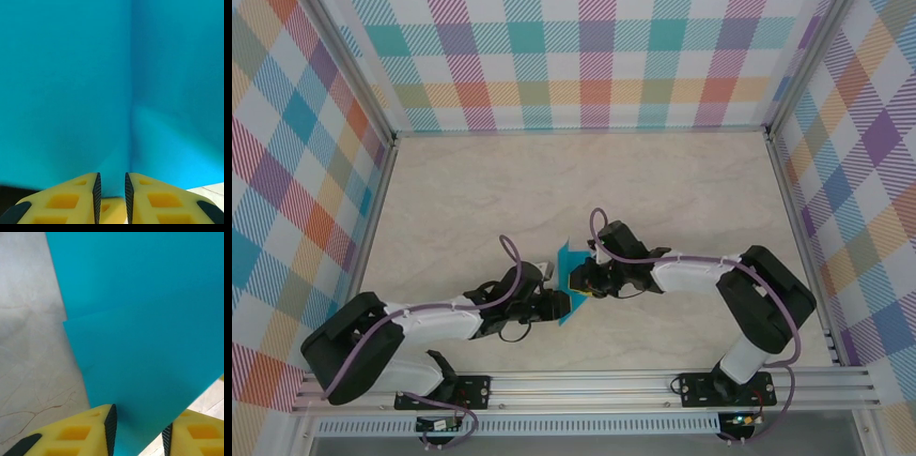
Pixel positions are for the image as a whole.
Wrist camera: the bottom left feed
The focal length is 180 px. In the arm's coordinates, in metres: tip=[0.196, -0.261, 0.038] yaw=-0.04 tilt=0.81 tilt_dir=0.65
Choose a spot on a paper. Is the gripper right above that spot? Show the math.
Paper: pixel (168, 325)
Spot straight below the gripper: (138, 413)
Error right in the image ~ -0.011 m (as if seen from straight overhead; perspective puts the point's pixel right of the landing spot)
Error up in the image ~ 0.041 m
Image right, in the arm's axes = (cos(yaw), sin(yaw)) = (cos(-0.04), sin(-0.04)) = (0.999, -0.040)
Image up, in the arm's axes = (-sin(yaw), cos(yaw)) = (0.040, 0.999)
Move = error right * image right + error up * image up = -0.011 * (0.999, -0.040) + 0.041 * (0.040, 0.999) = (-0.009, 0.041) m
Goal = tip + move = (0.196, -0.261) + (-0.009, 0.041) = (0.187, -0.220) m
Length of the move = sqrt((-0.009)**2 + 0.041**2) = 0.042 m
Lined up (within 0.02 m)? 0.042 >= 0.02, so no
